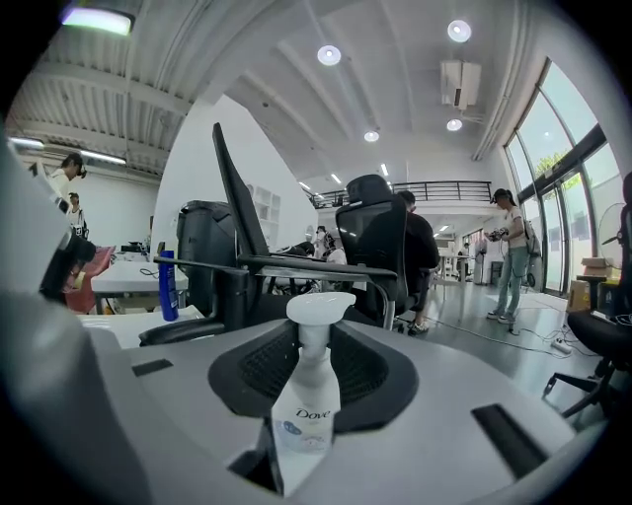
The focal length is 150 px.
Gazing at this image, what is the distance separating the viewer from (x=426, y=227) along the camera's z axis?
2.681 ft

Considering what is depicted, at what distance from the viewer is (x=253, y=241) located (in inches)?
10.96

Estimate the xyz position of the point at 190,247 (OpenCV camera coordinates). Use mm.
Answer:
(-1027, -17, 1003)

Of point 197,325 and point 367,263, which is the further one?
point 367,263

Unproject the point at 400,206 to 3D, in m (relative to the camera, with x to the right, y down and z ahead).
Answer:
(0.404, -0.206, 0.654)

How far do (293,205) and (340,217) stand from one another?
119.53 inches

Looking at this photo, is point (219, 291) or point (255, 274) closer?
point (219, 291)

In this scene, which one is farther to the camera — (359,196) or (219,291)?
(359,196)

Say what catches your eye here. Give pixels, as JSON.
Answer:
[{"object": "white pump bottle", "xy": [304, 408]}]

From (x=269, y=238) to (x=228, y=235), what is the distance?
1814mm

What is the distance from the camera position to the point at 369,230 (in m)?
0.807

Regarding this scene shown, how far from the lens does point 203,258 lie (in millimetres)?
1024

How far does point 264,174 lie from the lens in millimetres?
2885

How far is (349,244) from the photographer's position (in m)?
0.959

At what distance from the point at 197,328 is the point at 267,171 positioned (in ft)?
11.496

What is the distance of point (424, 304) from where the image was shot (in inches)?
31.32

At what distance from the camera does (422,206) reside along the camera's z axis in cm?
432.0

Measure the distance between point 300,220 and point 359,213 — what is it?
10.995ft
